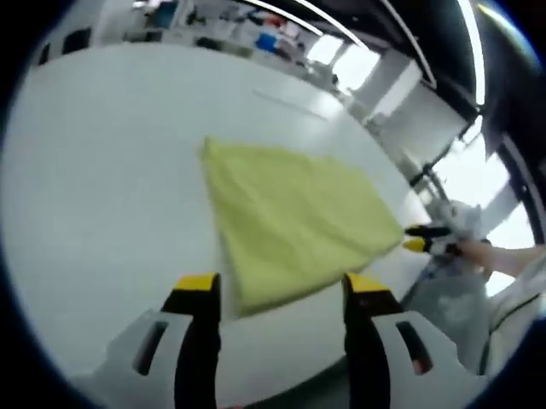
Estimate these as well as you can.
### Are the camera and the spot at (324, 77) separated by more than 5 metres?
Nope

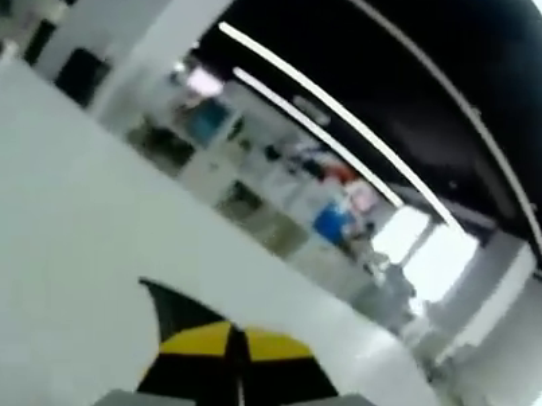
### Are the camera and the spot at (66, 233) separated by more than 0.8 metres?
Nope

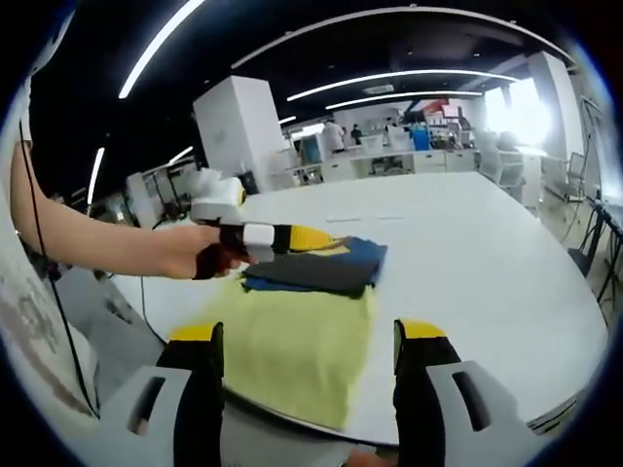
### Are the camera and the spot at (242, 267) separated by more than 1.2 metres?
Nope

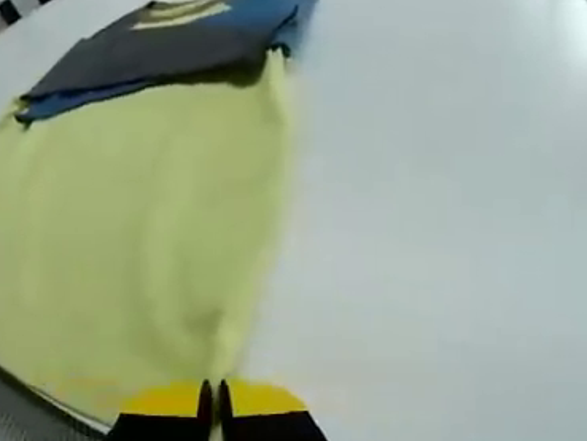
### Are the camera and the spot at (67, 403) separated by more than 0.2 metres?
Nope

